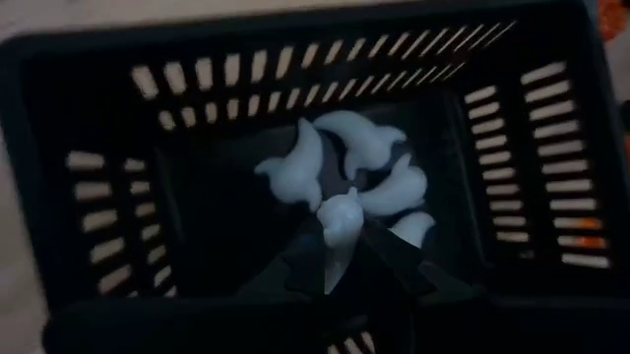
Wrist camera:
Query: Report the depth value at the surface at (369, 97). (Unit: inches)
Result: 4.7 inches
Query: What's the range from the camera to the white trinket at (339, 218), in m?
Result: 0.104 metres
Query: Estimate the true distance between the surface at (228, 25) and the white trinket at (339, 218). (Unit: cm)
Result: 6.5 centimetres
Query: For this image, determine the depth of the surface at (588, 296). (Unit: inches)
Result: 4.4 inches
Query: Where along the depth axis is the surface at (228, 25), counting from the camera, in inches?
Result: 2.3 inches
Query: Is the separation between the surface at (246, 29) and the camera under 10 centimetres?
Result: Yes
